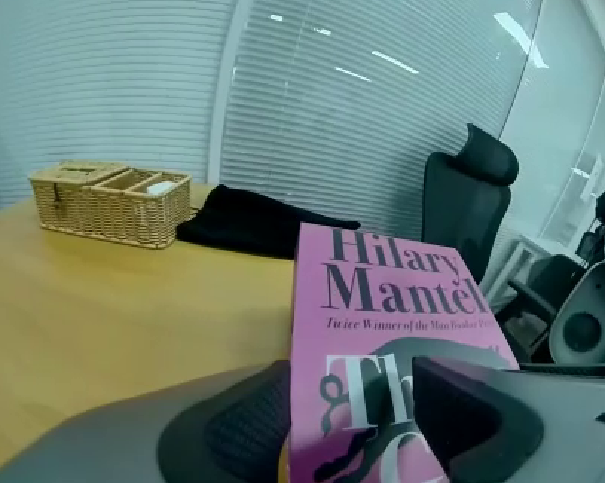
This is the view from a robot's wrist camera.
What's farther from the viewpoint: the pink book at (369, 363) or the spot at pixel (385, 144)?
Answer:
The spot at pixel (385, 144).
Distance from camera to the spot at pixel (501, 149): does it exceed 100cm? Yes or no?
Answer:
No.
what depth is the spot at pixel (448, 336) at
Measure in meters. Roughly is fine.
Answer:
Around 0.12m.
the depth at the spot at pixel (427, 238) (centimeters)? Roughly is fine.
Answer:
Around 66cm.
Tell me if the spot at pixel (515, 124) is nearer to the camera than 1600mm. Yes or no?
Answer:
Yes.
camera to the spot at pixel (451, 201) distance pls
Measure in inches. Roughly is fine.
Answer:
Around 25in.
